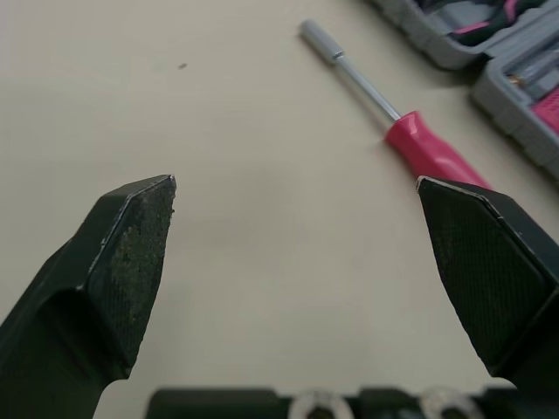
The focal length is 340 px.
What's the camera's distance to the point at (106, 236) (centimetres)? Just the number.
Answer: 6.0
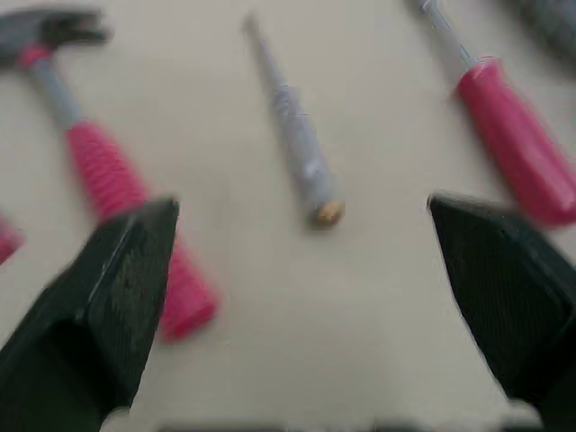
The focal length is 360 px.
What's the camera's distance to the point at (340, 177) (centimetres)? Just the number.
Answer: 15.5
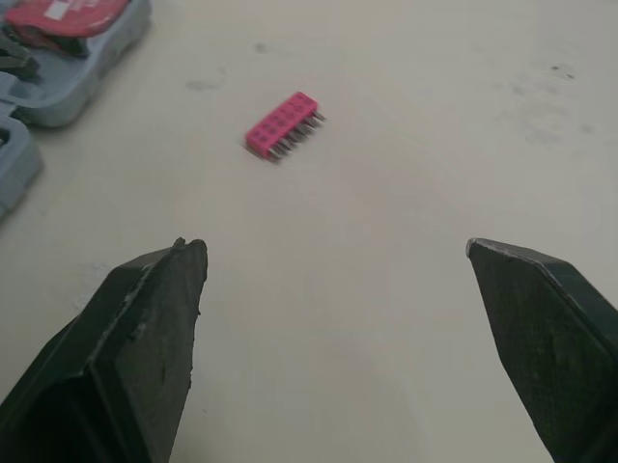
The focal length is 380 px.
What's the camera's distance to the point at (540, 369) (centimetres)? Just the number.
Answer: 7.0
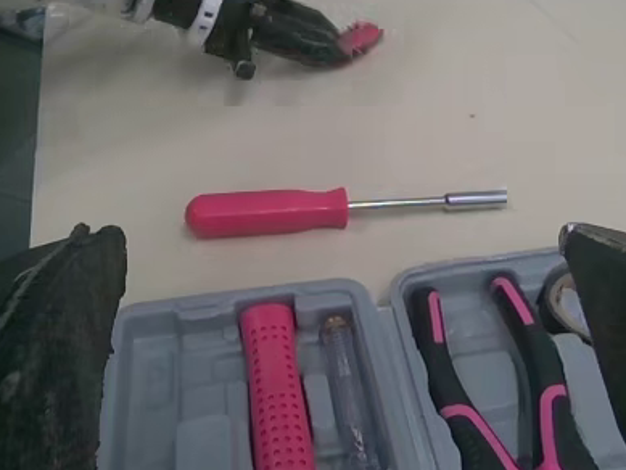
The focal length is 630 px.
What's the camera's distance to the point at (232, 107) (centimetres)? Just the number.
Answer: 40.8
